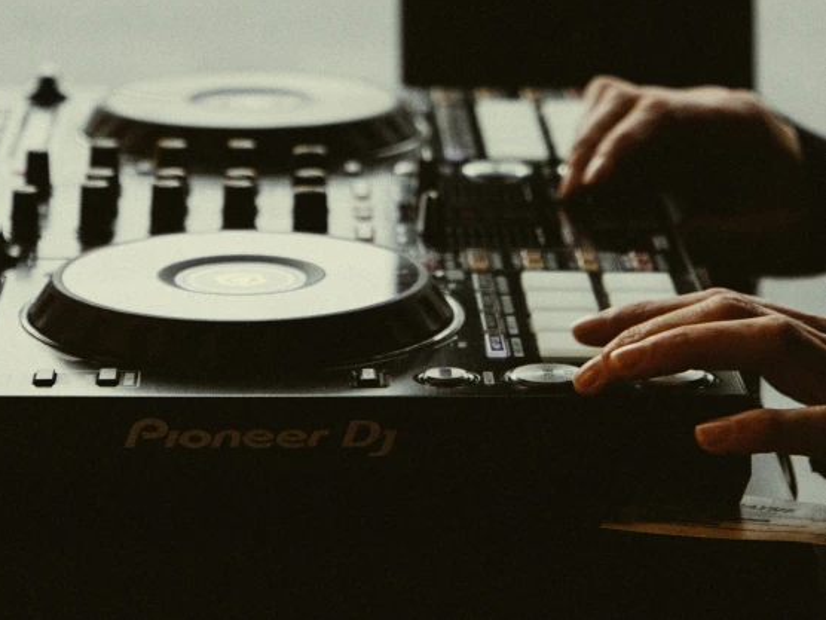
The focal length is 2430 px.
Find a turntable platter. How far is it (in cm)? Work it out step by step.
Position in the image: (241, 302)
Opposite edges: (30, 305), (452, 302)
Apparent size = sqrt((452 - 30)^2 + (305 - 302)^2) = 422 px
Physical size ≈ 19.5 cm
Distance from the camera = focal length * physical size / apparent size = 2430 * 19.5 / 422 = 112.3 cm
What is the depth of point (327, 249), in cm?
121.8
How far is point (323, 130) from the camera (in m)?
1.461
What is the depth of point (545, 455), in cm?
105.5
